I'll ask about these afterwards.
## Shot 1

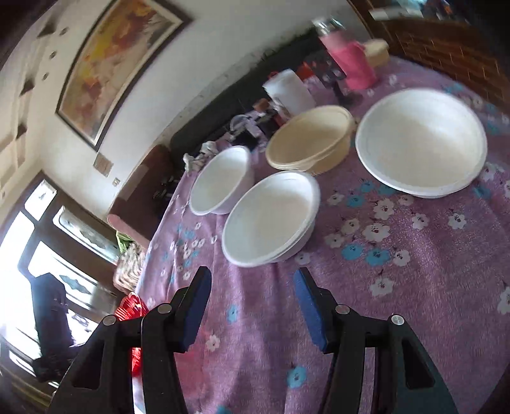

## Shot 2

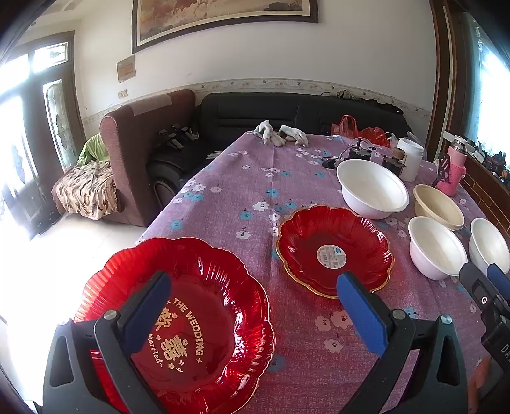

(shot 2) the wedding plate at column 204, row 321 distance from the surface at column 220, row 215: 18.2 cm.
